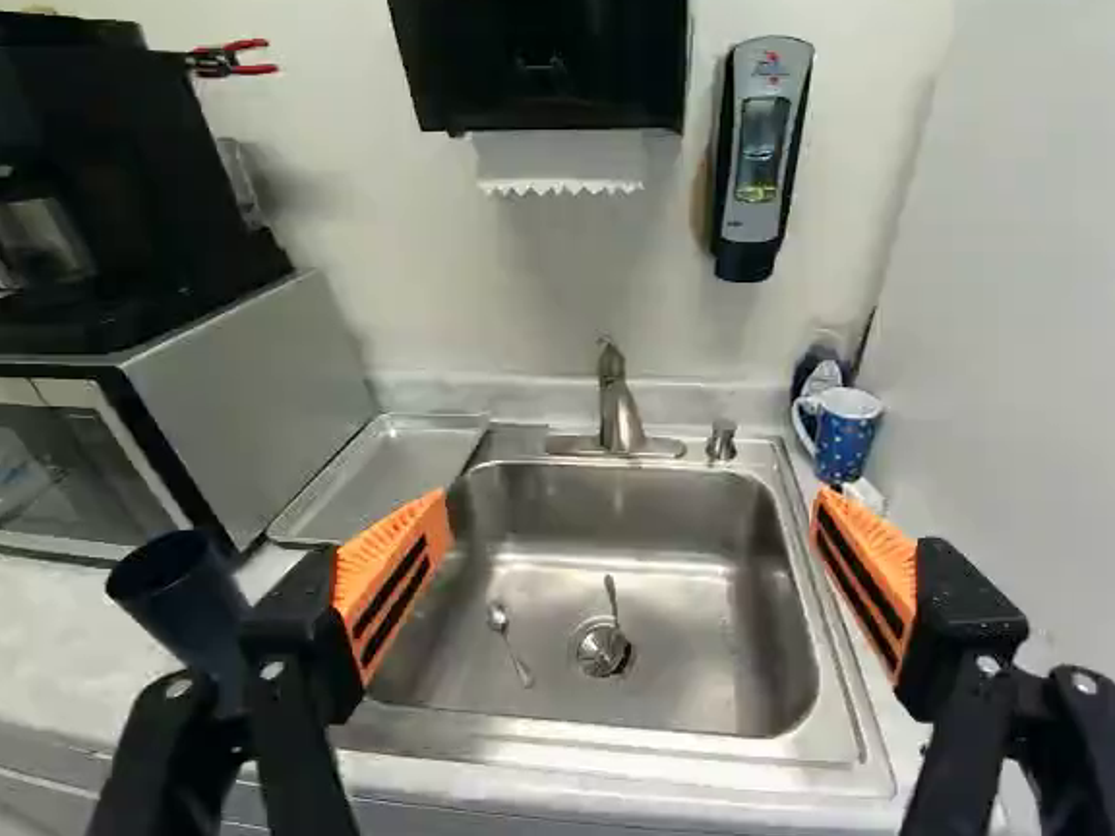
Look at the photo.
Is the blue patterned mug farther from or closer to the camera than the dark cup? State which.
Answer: farther
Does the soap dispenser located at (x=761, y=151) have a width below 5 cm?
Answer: no
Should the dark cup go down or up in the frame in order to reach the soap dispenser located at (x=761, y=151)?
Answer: up
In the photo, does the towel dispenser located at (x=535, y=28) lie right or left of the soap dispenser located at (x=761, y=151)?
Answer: left
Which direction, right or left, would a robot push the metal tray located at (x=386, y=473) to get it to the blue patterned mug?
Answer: right
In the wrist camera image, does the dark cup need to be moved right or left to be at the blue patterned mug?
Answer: right
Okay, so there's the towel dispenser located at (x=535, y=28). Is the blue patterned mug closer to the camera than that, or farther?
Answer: farther
